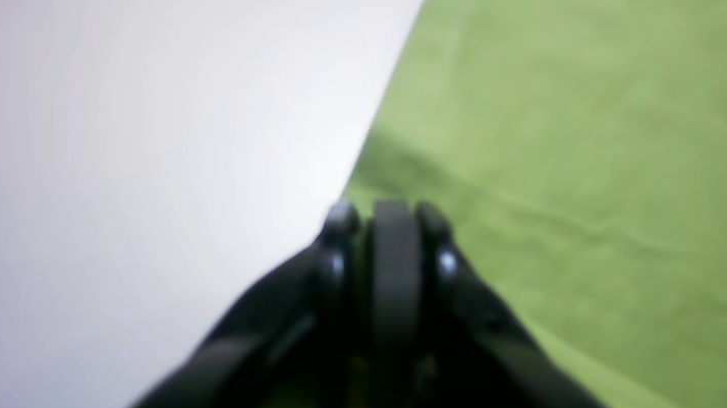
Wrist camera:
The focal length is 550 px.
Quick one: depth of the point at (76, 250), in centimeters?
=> 16.6 cm
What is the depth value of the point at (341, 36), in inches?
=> 8.1 in
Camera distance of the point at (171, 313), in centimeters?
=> 16.0 cm
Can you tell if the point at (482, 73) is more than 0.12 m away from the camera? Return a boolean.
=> True
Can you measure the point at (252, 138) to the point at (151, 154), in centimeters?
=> 3.2 cm
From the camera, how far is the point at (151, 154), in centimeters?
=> 18.1 cm
